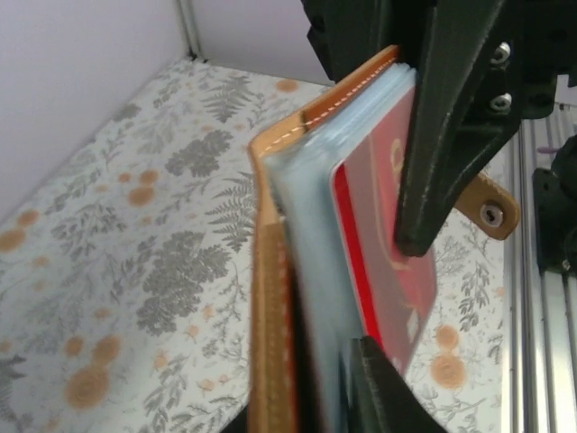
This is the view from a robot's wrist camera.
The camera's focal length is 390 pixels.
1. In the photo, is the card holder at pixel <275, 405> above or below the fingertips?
below
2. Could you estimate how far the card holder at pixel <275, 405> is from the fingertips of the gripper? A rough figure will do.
around 4 cm
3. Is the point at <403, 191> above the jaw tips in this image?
yes
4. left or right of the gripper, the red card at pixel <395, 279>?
right
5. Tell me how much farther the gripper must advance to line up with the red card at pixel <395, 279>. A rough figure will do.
around 2 cm
